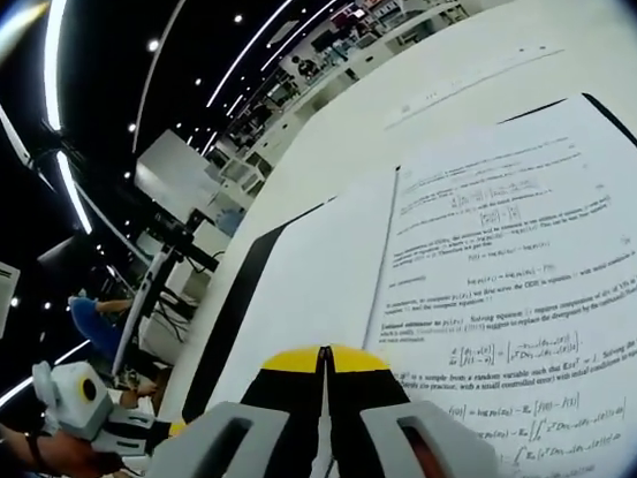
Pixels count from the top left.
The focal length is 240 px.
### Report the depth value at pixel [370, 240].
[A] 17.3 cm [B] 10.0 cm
[A] 17.3 cm

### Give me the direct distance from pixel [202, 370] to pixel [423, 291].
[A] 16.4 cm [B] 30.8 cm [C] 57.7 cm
[B] 30.8 cm

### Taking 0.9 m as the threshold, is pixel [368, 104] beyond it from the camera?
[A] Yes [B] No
[B] No

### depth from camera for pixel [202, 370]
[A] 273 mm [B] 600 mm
[A] 273 mm

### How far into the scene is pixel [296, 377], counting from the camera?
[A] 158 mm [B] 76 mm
[B] 76 mm

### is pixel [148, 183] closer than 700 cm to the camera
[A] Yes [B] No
[A] Yes

